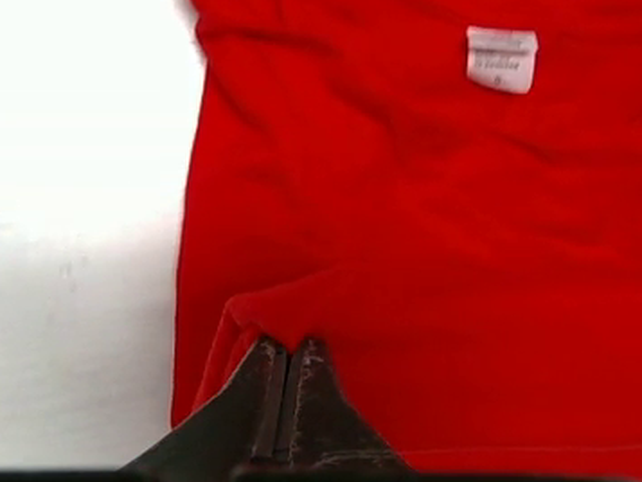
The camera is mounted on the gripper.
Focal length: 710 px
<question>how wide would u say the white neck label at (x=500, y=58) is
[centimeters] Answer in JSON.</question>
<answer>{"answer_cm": 2.8}</answer>
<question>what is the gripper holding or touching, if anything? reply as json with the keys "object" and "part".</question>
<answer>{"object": "red fabric", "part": "a bunched fold near the lower left"}</answer>
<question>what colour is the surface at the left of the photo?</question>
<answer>white or pale grey</answer>
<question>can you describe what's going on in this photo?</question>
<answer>a red piece of clothing with a small white tag is laid out on a pale surface. dark gripper fingers come in from the bottom edge, right by a bunched-up fold of the fabric.</answer>
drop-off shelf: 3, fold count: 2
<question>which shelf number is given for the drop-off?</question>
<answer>the drop-off shelf is number 3.</answer>
